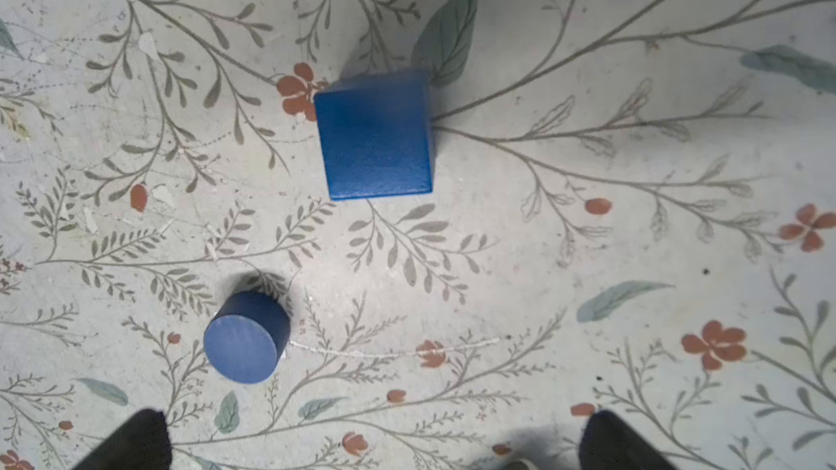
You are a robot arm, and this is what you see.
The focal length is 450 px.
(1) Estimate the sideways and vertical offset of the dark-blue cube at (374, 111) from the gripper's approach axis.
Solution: 1mm right, 47mm up
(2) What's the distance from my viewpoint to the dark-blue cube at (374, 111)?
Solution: 121mm
